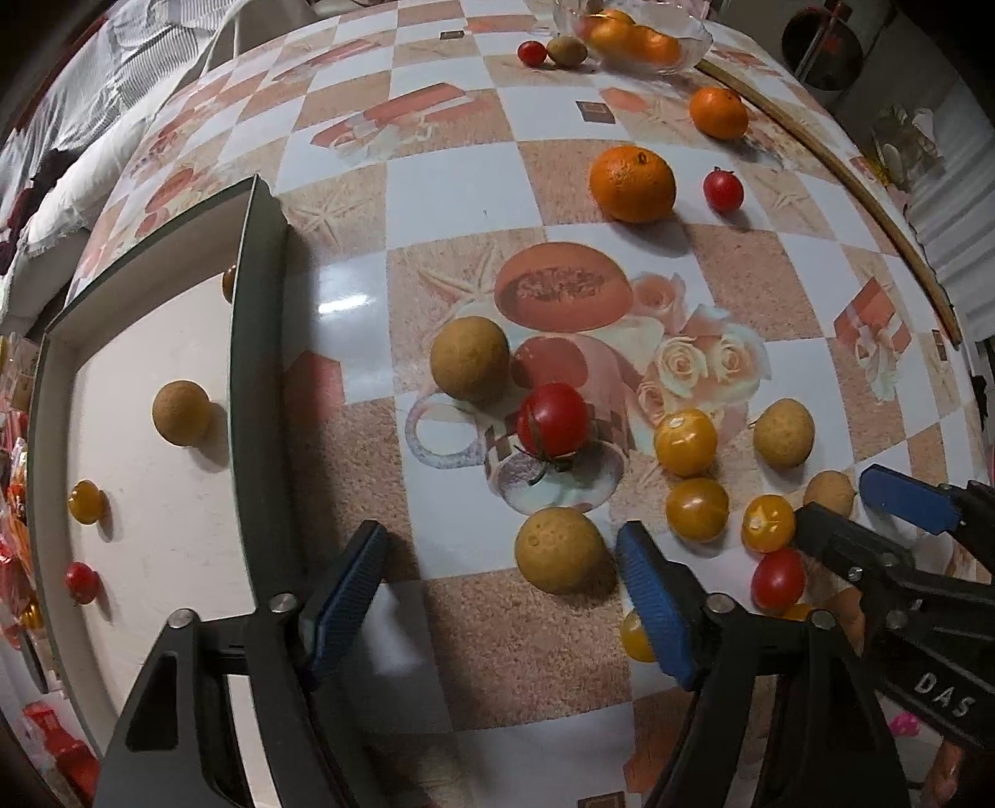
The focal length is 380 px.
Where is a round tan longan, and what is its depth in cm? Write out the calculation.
Pixel: (559, 548)
Edges: (519, 569), (598, 530)
Size in the image = √((598 − 519)² + (569 − 530)²) = 88 px
Physical size ≈ 2.5 cm
Depth = focal length × physical size / size in the image = 380 × 2.5 / 88 = 10.8 cm
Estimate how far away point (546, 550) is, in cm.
10.2
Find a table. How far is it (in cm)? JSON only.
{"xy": [436, 167], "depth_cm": 15.2}
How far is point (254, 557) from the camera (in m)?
0.087
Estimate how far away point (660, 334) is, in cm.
13.4
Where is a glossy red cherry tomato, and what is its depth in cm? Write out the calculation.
Pixel: (551, 419)
Edges: (538, 387), (567, 457)
Size in the image = √((567 − 538)² + (457 − 387)²) = 76 px
Physical size ≈ 2.2 cm
Depth = focal length × physical size / size in the image = 380 × 2.2 / 76 = 11.0 cm
